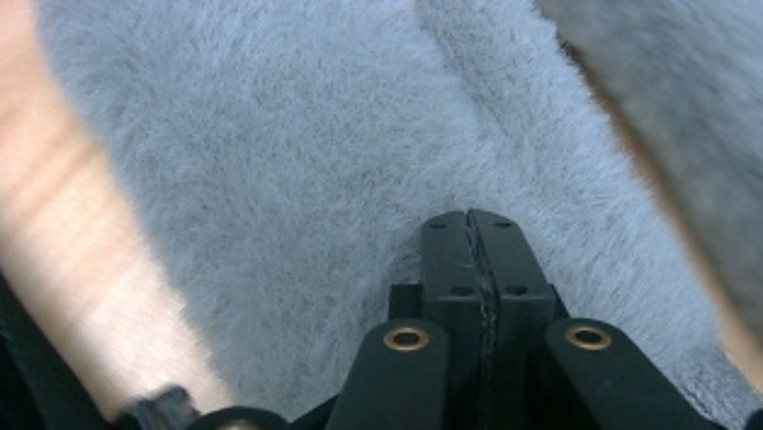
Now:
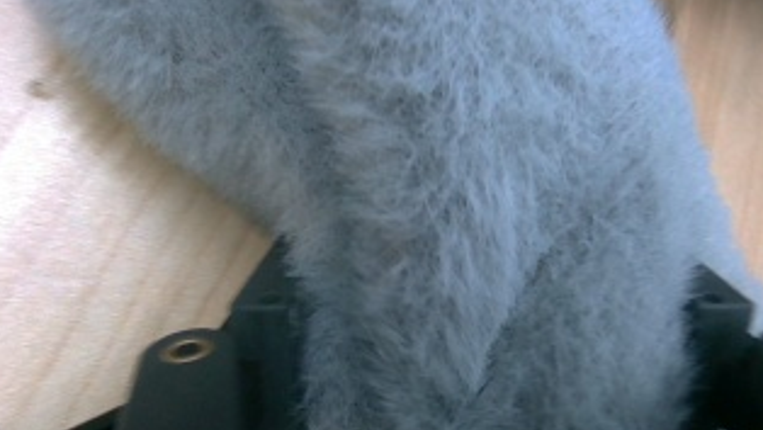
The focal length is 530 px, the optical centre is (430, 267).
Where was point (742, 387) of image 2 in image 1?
on the gripper
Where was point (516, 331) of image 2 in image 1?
out of view
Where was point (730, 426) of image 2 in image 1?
on the gripper
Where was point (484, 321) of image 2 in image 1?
out of view
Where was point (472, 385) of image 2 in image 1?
out of view
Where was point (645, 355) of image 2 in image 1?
out of view
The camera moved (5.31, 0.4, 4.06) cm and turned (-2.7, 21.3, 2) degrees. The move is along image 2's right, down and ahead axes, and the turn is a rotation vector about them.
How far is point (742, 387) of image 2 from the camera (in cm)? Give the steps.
In image 1: it moves with the camera, so can't triangulate
Depth by eye ~ 7.6 cm
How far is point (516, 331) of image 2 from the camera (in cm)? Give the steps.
In image 1: out of view, so can't triangulate
Depth by eye ~ 7.7 cm
